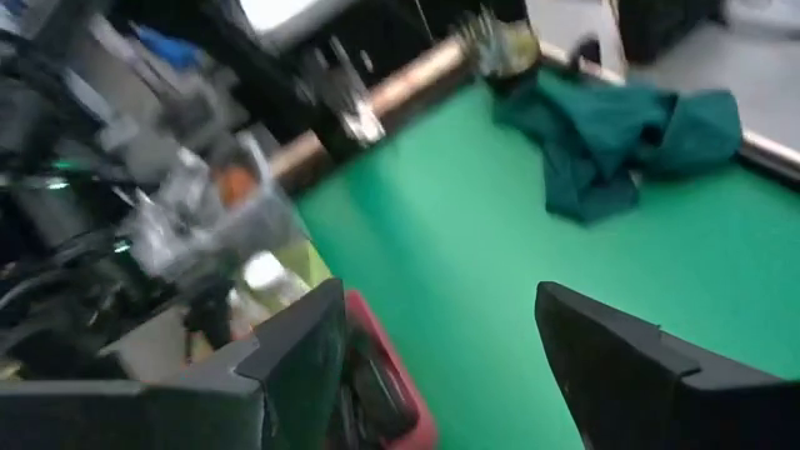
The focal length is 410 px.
**Question:** how far away is the green cloth @ (609, 130) from the camera in this shot
[a] 0.464 m [b] 0.272 m
**Answer:** a

**Question:** Quick one: lateral offset from the jaws to the green cloth @ (609, 130)?
[a] left by 0.224 m [b] right by 0.224 m
**Answer:** b

